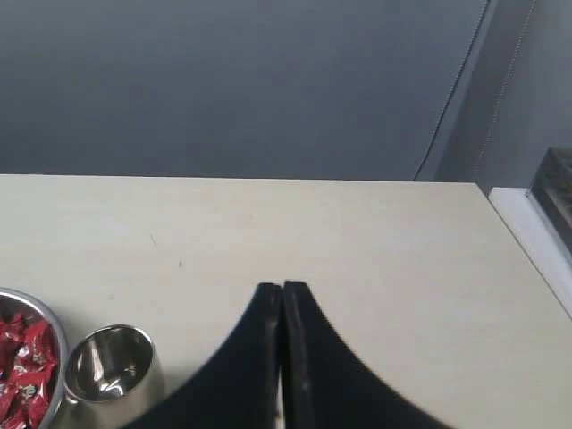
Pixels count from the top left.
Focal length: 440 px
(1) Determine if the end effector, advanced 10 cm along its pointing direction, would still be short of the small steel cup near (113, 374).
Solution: Yep.
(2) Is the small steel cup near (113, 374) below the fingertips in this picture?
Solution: Yep.
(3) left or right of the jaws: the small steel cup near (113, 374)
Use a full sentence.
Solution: The small steel cup near (113, 374) lies to the gripper's left.
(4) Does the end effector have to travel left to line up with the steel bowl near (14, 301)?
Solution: Yep.
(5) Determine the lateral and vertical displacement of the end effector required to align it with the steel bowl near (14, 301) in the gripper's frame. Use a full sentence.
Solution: It's 25.8 cm to the left and 17.5 cm down in the gripper's frame.
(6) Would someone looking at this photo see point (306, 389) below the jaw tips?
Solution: Yep.
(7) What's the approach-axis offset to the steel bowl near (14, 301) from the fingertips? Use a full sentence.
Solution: Along the gripper's pointing direction, the steel bowl near (14, 301) lies ahead of the fingertips by 26.9 cm.
